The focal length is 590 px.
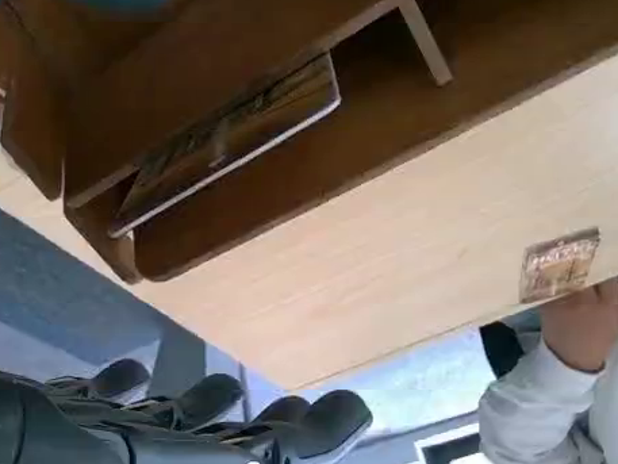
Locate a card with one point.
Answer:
(225, 142)

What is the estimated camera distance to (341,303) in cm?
49.2

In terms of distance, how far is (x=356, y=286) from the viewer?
1.555 ft

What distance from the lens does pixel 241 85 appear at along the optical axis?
146 millimetres

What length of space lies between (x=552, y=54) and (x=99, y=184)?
11.4 centimetres

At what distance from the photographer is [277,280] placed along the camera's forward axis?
1.454ft

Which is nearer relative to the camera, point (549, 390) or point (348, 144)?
point (348, 144)

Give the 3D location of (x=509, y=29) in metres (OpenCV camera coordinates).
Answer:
(0.047, -0.048, 0.153)

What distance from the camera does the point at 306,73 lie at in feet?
0.451

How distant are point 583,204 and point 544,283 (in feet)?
0.339

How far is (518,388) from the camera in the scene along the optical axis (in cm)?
83.8

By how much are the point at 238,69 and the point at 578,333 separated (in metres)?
0.746

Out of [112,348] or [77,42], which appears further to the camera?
[112,348]

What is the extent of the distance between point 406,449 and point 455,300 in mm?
3201

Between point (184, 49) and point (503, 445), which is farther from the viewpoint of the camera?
point (503, 445)

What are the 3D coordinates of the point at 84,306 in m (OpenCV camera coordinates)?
(-0.692, 0.228, 1.714)

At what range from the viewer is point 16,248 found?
4.701 feet

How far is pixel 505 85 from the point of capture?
0.144 m
